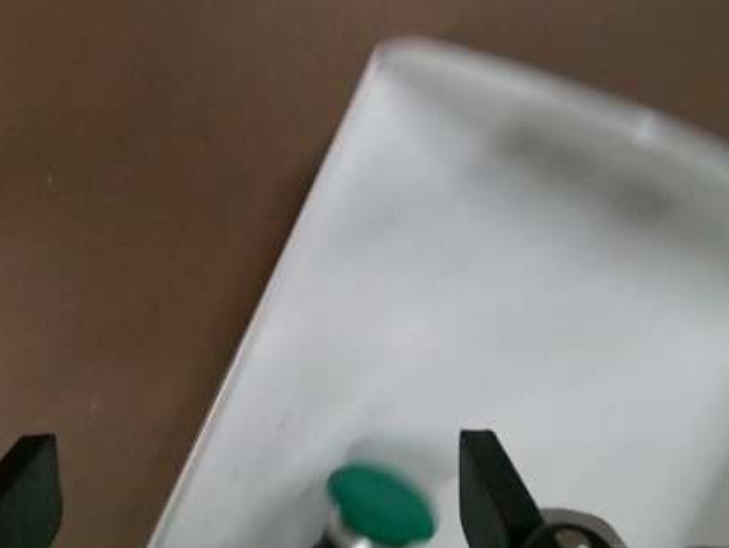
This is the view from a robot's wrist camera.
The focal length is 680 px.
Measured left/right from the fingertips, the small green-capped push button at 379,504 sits 3.8 cm to the right.
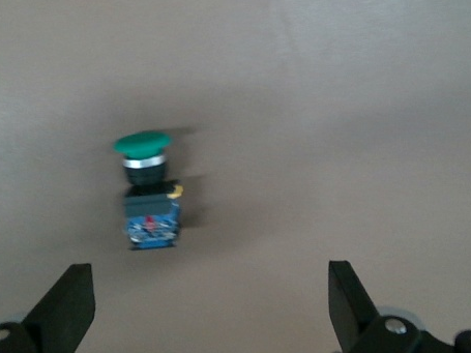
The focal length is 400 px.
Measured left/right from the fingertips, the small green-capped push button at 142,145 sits 5.1 cm to the left.
